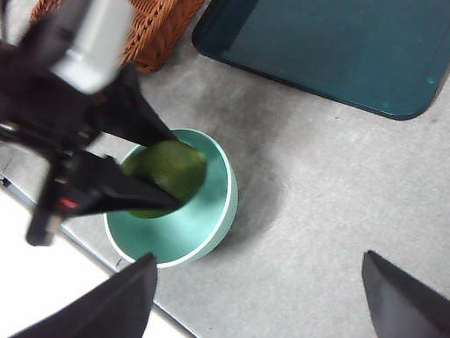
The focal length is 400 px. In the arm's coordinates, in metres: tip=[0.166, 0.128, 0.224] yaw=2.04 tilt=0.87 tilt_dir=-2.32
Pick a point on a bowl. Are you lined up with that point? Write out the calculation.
Bowl: pixel (209, 215)
Where the gripper would land, going straight down: (362, 317)
Error right in the picture ≈ -0.125 m
Error up in the picture ≈ 0.087 m
Picture right, in the arm's axes = (cos(yaw), sin(yaw)) = (cos(2.04), sin(2.04)) = (-0.452, 0.892)
Picture up, in the arm's axes = (-sin(yaw), cos(yaw)) = (-0.892, -0.452)
Move = error right · picture right + error up · picture up = -0.125 · (-0.452, 0.892) + 0.087 · (-0.892, -0.452) = (-0.021, -0.151) m
New position = tip + move = (0.166, 0.128) + (-0.021, -0.151) = (0.145, -0.023) m
Length of the move = √((-0.021)² + (-0.151)²) = 0.152 m
Lined up (within 0.02 m)? 0.152 ≥ 0.02, so no
